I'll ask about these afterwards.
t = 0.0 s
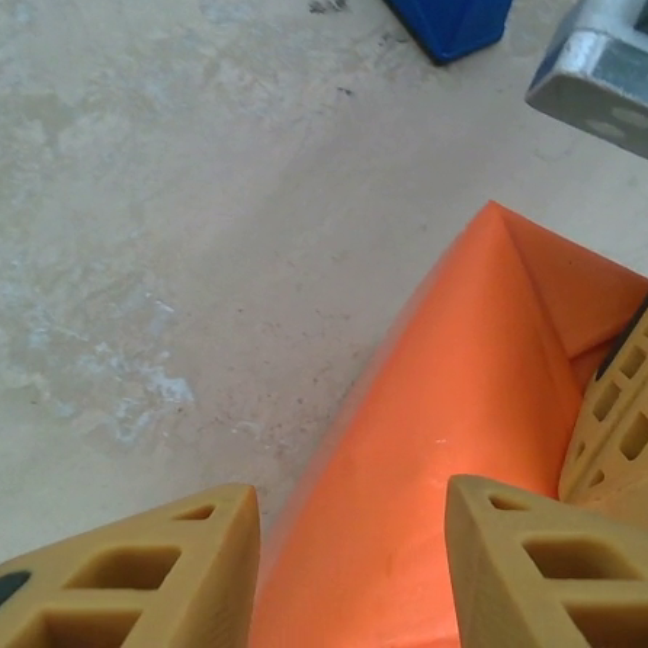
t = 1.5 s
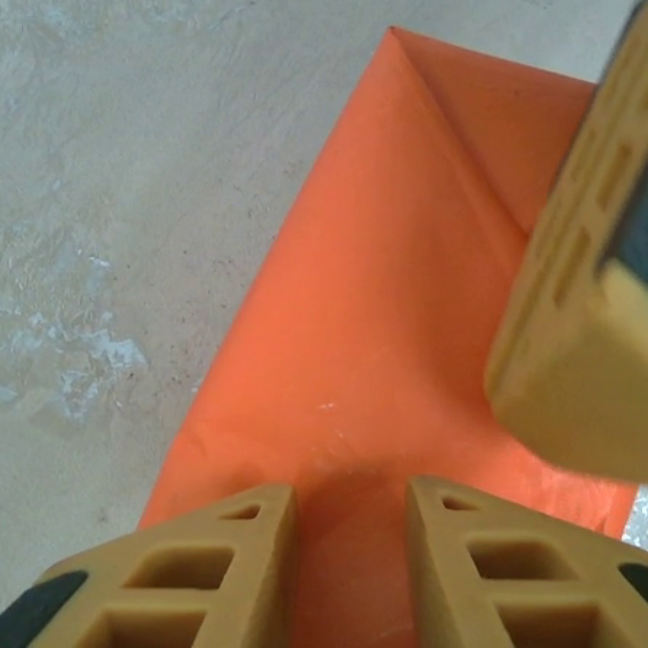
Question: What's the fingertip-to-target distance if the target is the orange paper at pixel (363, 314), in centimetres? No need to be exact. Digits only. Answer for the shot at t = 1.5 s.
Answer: 3

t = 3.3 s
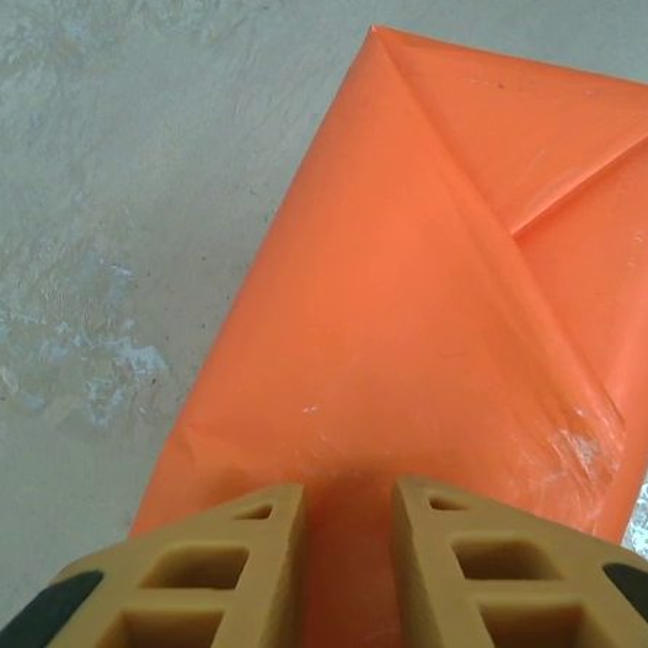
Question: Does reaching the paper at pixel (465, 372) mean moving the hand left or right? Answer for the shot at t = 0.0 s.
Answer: right

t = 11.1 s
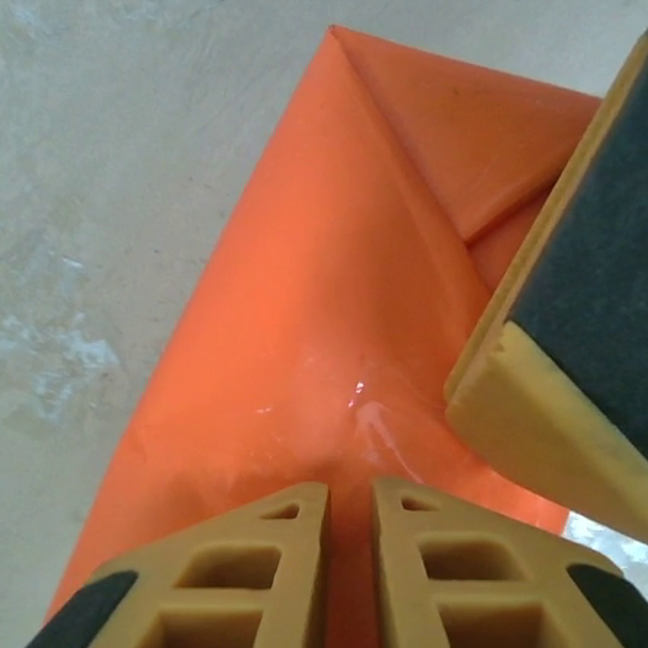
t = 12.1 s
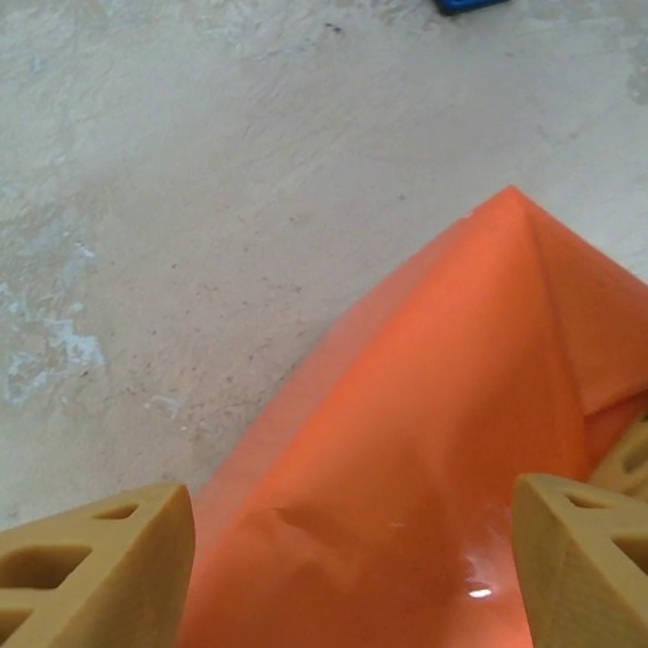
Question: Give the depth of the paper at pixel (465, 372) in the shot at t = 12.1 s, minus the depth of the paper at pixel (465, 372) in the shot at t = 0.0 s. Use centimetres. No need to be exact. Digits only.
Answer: -4

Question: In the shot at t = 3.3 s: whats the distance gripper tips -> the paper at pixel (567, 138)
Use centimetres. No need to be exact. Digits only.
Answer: 7

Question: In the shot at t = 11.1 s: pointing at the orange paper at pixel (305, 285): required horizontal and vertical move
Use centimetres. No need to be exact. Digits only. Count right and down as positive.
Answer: [-1, -3]

